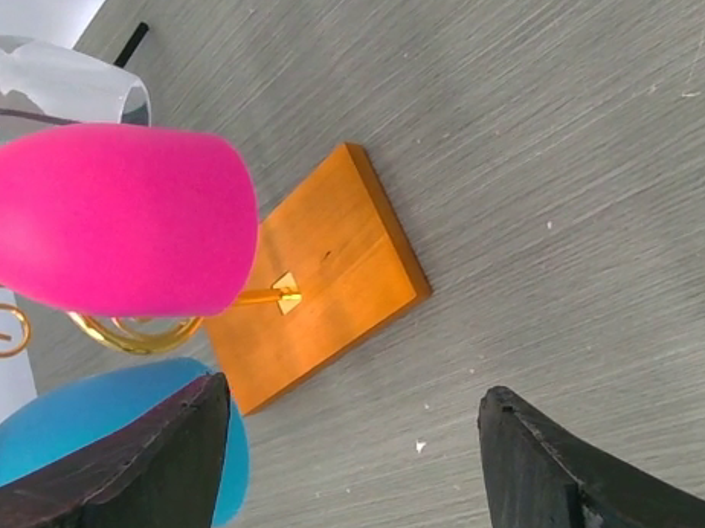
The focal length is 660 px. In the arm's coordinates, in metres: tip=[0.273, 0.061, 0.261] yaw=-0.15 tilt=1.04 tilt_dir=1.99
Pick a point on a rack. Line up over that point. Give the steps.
Rack: pixel (327, 289)
Going straight down, the gripper lands at: (689, 328)
Gap right in the image ≈ -0.234 m
Gap up in the image ≈ 0.016 m
Image right, in the arm's axes = (cos(yaw), sin(yaw)) = (cos(-0.15), sin(-0.15)) = (0.989, -0.149)
Image up, in the arm's axes = (-sin(yaw), cos(yaw)) = (0.149, 0.989)
Move = gap right × image right + gap up × image up = -0.234 × (0.989, -0.149) + 0.016 × (0.149, 0.989) = (-0.229, 0.051) m
Target = tip + move = (0.273, 0.061) + (-0.229, 0.051) = (0.044, 0.112) m
Length of the move = √((-0.229)² + 0.051²) = 0.235 m
Lined up to begin with (within 0.02 m)? 0.235 ≥ 0.02, so no
